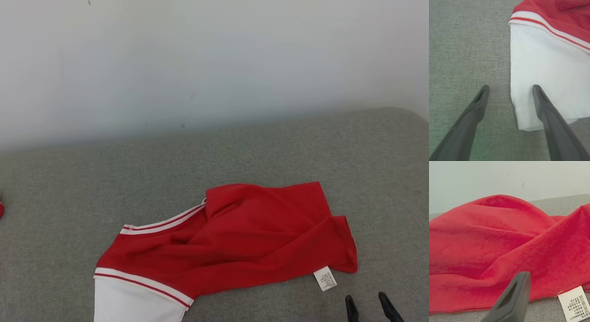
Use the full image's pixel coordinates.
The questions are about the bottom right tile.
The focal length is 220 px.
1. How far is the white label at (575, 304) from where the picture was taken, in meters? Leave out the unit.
0.197
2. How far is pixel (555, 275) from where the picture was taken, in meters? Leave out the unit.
0.219
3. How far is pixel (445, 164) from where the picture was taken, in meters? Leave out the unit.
0.711
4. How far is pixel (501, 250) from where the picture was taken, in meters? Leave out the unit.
0.245
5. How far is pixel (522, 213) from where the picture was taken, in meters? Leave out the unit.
0.290
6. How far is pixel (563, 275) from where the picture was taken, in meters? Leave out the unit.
0.215
